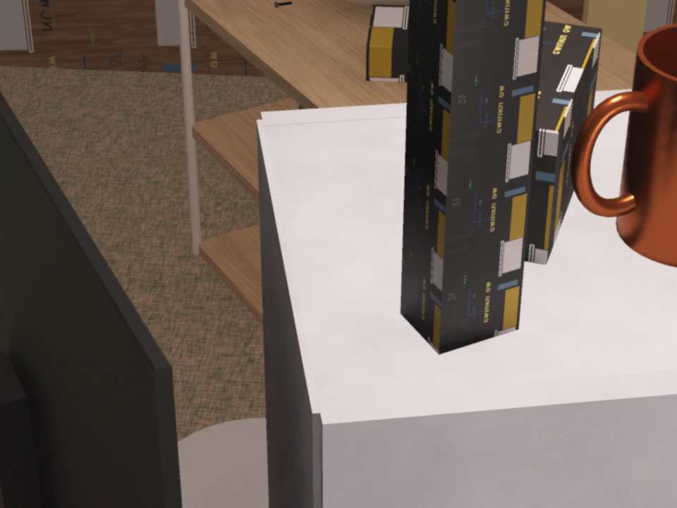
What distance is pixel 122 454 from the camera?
28.62 inches

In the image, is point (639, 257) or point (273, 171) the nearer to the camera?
point (639, 257)

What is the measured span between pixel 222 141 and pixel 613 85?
409 mm

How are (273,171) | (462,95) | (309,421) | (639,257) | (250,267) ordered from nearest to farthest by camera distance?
(462,95), (309,421), (639,257), (273,171), (250,267)

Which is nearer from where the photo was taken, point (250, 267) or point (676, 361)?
point (676, 361)

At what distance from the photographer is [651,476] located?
0.72 m

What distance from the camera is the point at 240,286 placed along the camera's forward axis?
1.53m

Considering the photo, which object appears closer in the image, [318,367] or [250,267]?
[318,367]

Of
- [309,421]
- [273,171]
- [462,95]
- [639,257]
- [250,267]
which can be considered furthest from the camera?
[250,267]

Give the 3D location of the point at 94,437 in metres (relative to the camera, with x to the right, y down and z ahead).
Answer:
(-0.127, 0.095, 0.782)

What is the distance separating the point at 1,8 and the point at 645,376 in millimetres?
2988

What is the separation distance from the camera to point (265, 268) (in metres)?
0.93

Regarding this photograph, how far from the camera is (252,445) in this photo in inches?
52.11

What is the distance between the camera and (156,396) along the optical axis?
2.079 ft

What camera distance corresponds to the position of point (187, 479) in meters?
1.29

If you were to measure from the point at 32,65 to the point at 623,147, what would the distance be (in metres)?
2.84

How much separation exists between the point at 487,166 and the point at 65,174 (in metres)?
1.14

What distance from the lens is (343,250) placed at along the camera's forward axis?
79.3cm

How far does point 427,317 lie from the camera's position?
0.72 meters

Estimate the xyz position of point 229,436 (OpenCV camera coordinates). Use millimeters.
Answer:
(-96, 161, 1325)

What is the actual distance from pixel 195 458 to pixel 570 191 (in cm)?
57.9

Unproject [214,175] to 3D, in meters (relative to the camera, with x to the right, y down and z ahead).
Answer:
(-0.144, -0.091, 1.744)

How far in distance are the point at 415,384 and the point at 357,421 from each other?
0.128ft
